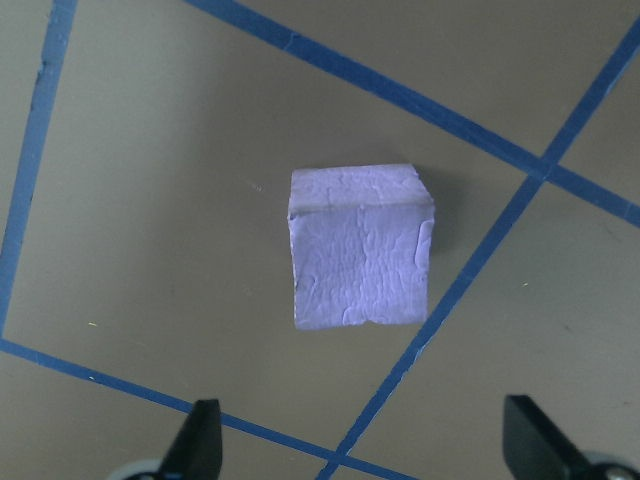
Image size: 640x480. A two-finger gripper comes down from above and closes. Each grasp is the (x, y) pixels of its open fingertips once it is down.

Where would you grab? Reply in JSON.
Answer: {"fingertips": [[275, 244], [439, 235]]}

